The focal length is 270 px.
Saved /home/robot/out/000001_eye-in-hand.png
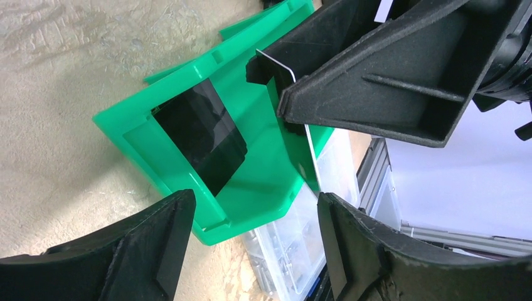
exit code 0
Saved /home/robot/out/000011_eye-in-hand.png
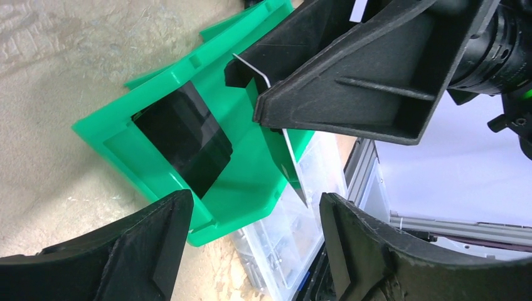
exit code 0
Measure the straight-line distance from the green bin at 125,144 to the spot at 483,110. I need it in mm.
about 586 mm

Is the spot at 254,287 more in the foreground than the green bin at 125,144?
no

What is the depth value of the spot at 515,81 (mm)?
about 184 mm

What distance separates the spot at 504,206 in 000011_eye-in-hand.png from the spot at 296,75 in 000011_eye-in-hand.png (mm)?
about 716 mm

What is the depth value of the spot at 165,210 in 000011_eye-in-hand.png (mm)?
about 111 mm

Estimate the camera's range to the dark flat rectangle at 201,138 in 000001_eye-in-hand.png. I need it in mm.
about 224 mm

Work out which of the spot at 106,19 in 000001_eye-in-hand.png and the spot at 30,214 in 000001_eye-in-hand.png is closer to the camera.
the spot at 30,214 in 000001_eye-in-hand.png

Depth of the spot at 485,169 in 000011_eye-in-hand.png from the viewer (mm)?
about 560 mm

